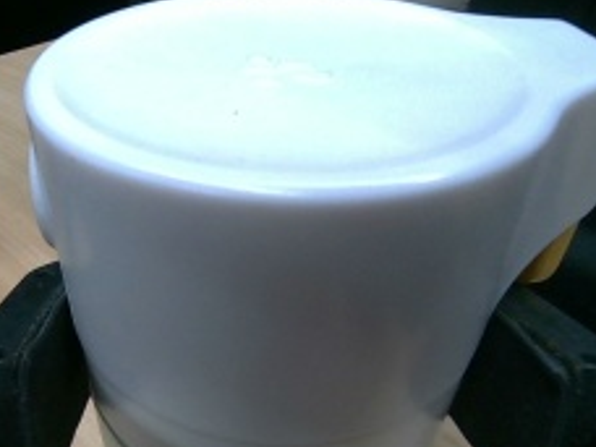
Prompt: distance camera pixel (563, 393)
Measure in cm. A rough figure will do. Tell me briefly.
Response: Pixel (563, 393) appears at a camera distance of 7 cm.

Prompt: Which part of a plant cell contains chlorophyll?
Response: The chloroplasts

Prompt: What distance is the point @ (288, 267) from the camera at? Measure in cm. A rough figure will do. Answer in a sentence.
Response: The picture puts the point @ (288, 267) at a depth of 4 cm.

Prompt: As seen in the photo, which lies farther from the camera: pixel (307, 6) or pixel (317, 189)? Answer in a sentence.
Response: Measured from the camera, the farther of pixel (307, 6) and pixel (317, 189) is pixel (307, 6).

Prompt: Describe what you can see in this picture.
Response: A smooth white container, which looks like an upside-down cup or pitcher, fills most of the view, with a projecting part at the upper right. Dark gripper fingers sit on either side of it. Behind it are a light wood-coloured surface on the left and dark areas near the edges, with a bit of yellow on the right.

Prompt: From where this photo was taken, how far away is pixel (163, 273)? Measure in cm. A rough figure will do. Tell me briefly.
Response: Measured from the camera, pixel (163, 273) is 5 cm away.

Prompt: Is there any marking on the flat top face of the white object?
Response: Yes, there is a faint, unreadable raised-looking mark toward the back of it, and a tiny dark speck.

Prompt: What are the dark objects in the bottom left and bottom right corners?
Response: The gripper's fingers

